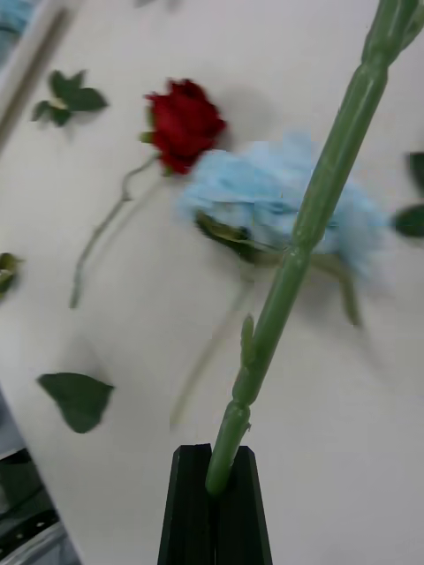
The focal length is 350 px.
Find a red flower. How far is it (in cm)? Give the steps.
Position in the image: (185, 122)
Endpoints: (155, 93), (202, 151)
Apparent size = sqrt((202 - 155)^2 + (151 - 93)^2) = 75 px
Physical size: about 7.1 cm
Distance = focal length * physical size / apparent size = 350 * 7.1 / 75 = 33.1 cm
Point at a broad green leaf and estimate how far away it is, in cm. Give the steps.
Position in the image: (81, 403)
Endpoints: (42, 387), (102, 412)
Apparent size = sqrt((102 - 42)^2 + (412 - 387)^2) = 65 px
Physical size: about 7.8 cm
Distance = focal length * physical size / apparent size = 350 * 7.8 / 65 = 42.0 cm
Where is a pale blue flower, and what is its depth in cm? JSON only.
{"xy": [265, 191], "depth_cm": 24.6}
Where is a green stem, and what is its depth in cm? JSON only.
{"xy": [125, 197], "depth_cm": 43.3}
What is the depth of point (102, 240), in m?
0.45
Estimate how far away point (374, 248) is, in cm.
24.9
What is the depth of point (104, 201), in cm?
45.4
